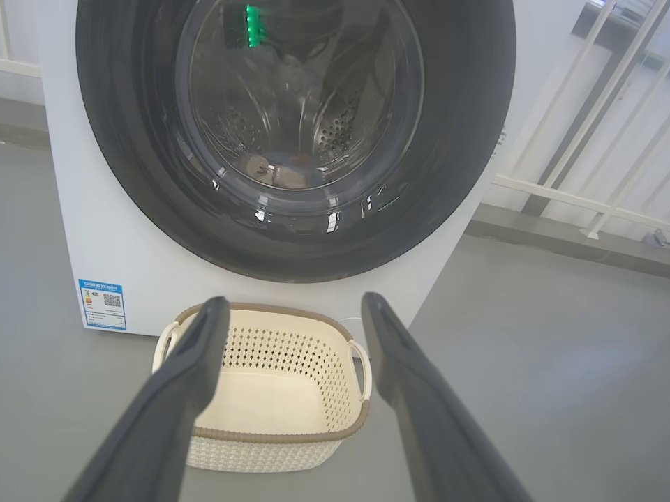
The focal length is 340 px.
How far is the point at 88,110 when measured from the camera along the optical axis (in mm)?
337

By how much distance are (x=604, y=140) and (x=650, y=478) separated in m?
1.20

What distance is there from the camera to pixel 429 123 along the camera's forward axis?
406 millimetres

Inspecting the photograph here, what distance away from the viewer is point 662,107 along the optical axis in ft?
4.20

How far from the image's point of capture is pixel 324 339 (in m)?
0.58

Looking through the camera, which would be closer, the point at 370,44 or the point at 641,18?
the point at 370,44

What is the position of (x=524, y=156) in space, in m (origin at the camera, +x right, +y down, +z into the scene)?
(0.746, -0.374, 1.383)

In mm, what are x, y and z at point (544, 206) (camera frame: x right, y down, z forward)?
(922, -197, 1562)

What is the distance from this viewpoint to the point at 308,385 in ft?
2.00

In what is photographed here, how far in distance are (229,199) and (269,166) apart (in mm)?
70

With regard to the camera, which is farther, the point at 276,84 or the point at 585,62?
the point at 585,62

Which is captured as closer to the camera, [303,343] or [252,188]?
[252,188]

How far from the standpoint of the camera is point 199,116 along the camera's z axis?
39.9 centimetres

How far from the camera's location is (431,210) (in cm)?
45.0

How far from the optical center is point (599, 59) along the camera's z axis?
120.4cm

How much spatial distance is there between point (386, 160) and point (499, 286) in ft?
2.74

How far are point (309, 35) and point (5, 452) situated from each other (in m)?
0.63

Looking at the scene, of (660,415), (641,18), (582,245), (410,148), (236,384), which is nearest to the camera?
(410,148)

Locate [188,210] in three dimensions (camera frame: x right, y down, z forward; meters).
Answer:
(-0.186, -0.051, 0.418)

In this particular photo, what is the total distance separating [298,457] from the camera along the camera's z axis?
16.55 inches

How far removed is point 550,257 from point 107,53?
158.2 centimetres

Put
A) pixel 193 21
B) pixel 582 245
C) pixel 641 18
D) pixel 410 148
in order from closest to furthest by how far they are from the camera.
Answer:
1. pixel 193 21
2. pixel 410 148
3. pixel 641 18
4. pixel 582 245

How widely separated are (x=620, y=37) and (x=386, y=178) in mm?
1316
